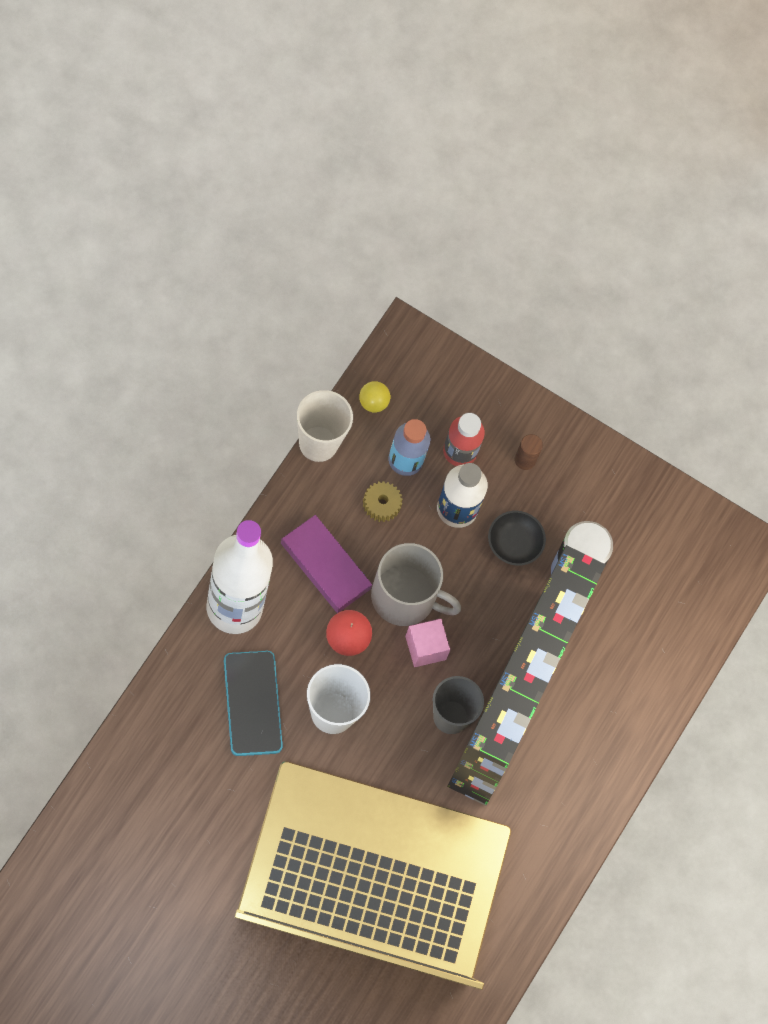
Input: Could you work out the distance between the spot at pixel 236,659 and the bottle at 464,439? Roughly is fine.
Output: 43 cm
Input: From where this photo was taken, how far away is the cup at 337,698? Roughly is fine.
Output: 402 cm
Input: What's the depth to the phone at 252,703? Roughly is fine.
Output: 400 cm
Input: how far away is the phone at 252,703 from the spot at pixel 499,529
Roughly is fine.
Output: 42 cm
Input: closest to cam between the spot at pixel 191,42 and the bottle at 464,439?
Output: the bottle at 464,439
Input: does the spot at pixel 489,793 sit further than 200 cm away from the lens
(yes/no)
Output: yes
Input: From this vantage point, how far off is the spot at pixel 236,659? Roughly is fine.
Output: 402 cm
